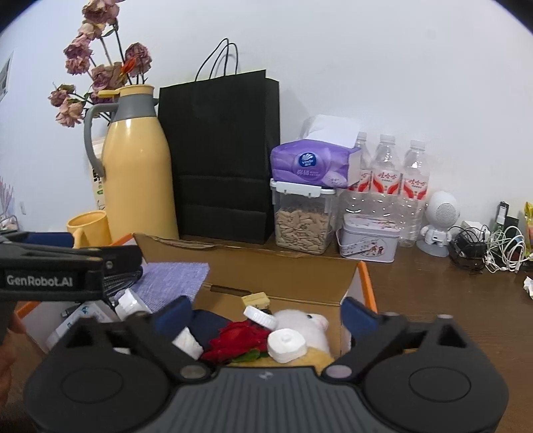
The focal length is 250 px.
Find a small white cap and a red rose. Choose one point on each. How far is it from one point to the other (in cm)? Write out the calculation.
Small white cap: pixel (259, 316), depth ≈ 19.1 cm
Red rose: pixel (237, 340), depth ≈ 17.3 cm
Gap across the image ≈ 2.1 cm
Depth gap = 19.1 - 17.3 = 1.8 cm
Total distance = √(gap across the image² + depth gap²) = √(2.1² + 1.8²) = 2.8 cm
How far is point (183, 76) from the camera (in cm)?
49.5
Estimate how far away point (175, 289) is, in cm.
23.7
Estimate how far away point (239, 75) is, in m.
0.371
